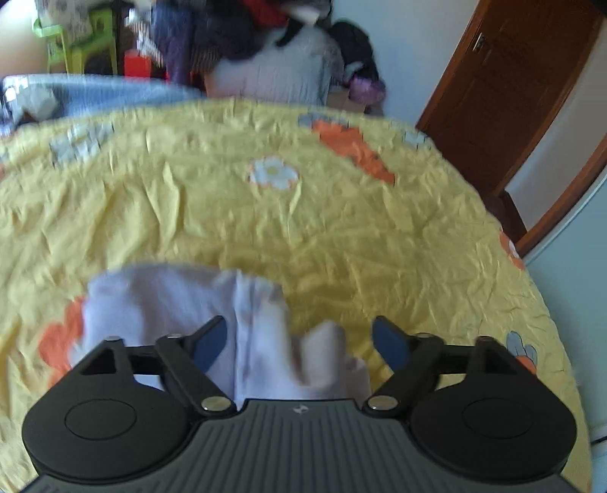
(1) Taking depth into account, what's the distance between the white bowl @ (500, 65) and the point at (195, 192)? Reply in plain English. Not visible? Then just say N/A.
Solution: N/A
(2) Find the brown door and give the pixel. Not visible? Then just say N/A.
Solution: (505, 95)
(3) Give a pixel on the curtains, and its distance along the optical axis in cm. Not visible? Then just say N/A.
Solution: N/A
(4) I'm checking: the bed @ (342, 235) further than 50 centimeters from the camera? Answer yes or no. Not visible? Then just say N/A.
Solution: no
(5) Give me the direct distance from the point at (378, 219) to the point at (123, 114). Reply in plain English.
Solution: ~41.4 centimeters
